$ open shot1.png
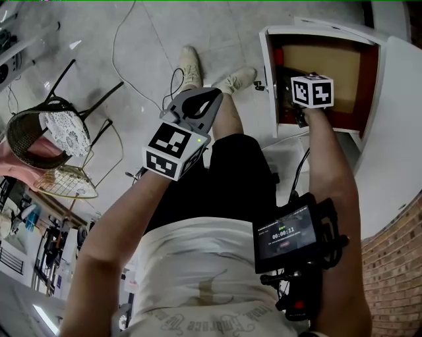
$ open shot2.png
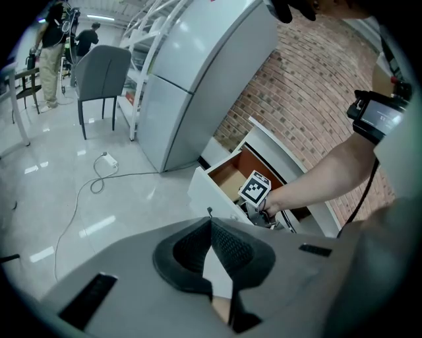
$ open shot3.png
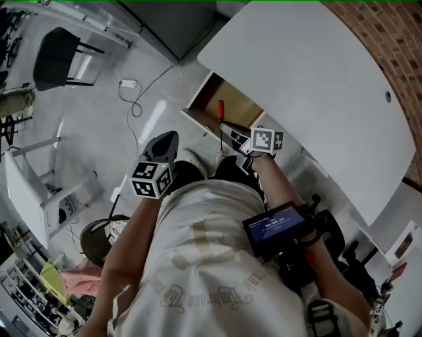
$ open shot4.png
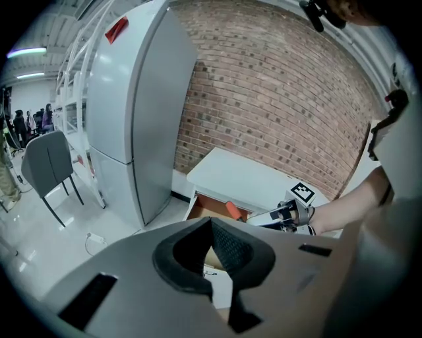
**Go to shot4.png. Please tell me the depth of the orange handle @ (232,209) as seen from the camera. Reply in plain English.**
Maybe 26.0 centimetres.

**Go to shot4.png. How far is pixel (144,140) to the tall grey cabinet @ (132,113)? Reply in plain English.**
Estimated: 18.0 centimetres.

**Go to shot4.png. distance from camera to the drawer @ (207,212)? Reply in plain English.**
Roughly 56.9 centimetres.

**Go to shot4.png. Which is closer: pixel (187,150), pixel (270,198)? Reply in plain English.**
The closer one is pixel (270,198).

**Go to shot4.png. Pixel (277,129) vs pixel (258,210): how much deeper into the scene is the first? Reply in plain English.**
Pixel (277,129) is 34.7 centimetres farther back.

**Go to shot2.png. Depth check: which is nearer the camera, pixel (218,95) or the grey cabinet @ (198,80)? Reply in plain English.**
Should be the grey cabinet @ (198,80).

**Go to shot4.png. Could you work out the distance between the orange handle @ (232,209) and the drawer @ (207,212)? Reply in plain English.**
They're about 35.0 centimetres apart.

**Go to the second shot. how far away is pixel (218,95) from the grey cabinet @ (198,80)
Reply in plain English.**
I'd say 24.3 centimetres.

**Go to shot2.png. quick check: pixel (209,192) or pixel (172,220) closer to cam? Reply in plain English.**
Should be pixel (209,192).

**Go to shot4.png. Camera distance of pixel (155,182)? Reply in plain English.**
Approximately 80.0 centimetres.

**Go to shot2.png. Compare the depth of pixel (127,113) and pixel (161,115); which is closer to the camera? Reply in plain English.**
Pixel (161,115) is nearer.

